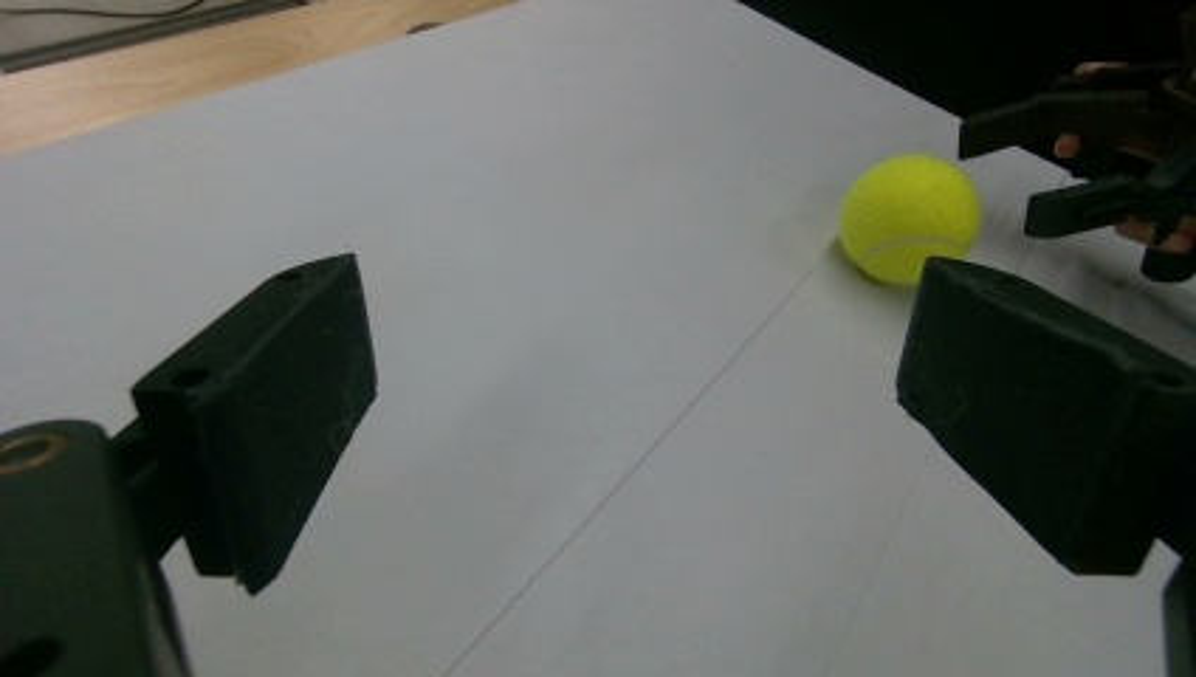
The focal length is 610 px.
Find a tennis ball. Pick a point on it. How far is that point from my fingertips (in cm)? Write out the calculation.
Where the fingertips would meet: pixel (624, 312), depth ≈ 10.8 cm
Tennis ball: pixel (912, 204), depth ≈ 29.4 cm
Ahead = object depth - fingertip depth = 29.4 - 10.8 = 18.6 cm
Right of the fingertips ≈ 14.7 cm
Down from the fingertips ≈ -6.0 cm
Straight-line distance = √(ahead² + right² + down²) = √(18.6² + 14.7² + (-6.0)²) = 24.5 cm
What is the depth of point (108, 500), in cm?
5.3
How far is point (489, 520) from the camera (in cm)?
21.2
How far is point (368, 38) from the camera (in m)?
0.436
